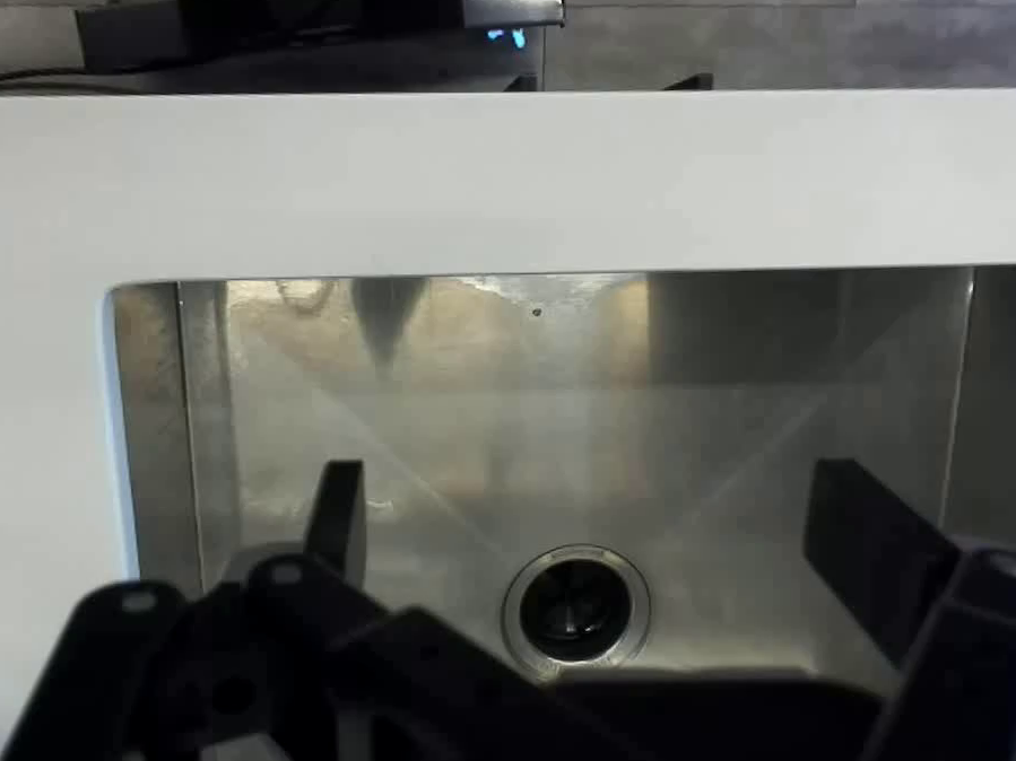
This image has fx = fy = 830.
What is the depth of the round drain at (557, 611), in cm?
64.5
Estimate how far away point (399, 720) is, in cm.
8.6
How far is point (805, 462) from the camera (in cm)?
62.5
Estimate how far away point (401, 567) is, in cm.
62.1
